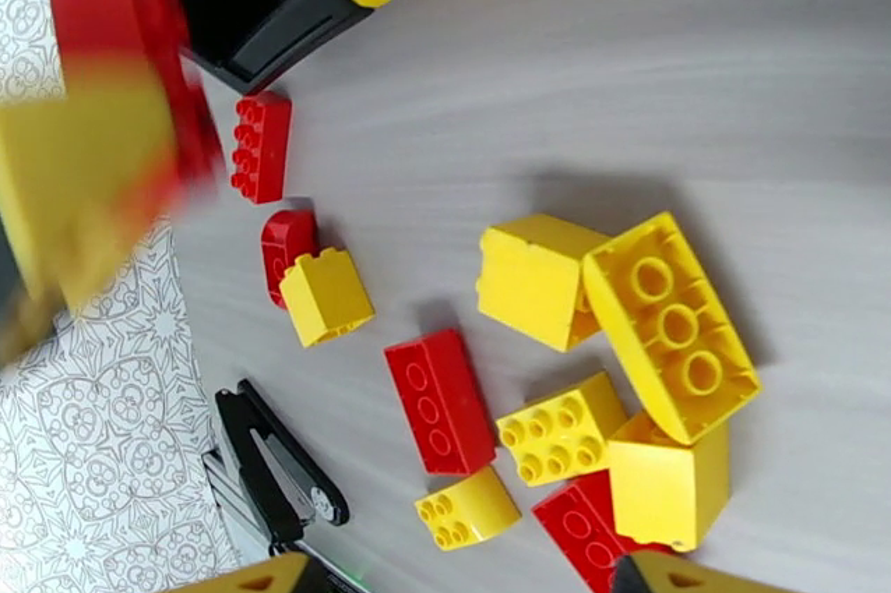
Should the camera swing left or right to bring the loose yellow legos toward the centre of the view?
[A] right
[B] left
[A] right
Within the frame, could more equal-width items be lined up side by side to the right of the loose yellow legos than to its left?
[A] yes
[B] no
[B] no
